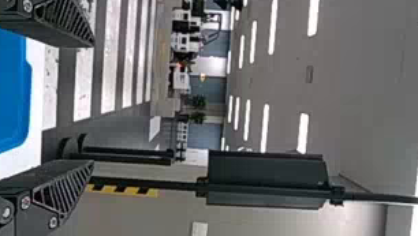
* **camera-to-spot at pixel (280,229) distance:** 7.9 feet
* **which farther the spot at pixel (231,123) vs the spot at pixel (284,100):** the spot at pixel (231,123)
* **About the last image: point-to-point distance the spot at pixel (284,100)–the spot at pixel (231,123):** 12.4 feet
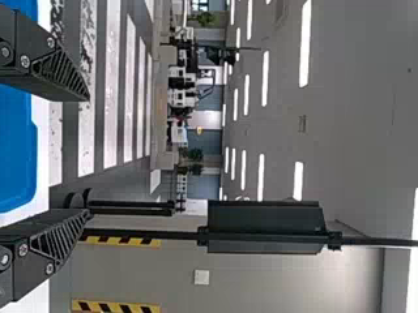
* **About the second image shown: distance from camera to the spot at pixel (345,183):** 10.0 feet
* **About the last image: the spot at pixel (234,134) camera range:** 27.3 feet
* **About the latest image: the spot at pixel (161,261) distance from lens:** 7.6 feet
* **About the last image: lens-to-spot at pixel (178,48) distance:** 21.9 feet
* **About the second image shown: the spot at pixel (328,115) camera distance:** 11.3 feet
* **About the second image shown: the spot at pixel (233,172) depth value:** 27.8 feet
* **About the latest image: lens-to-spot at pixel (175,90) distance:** 23.7 feet
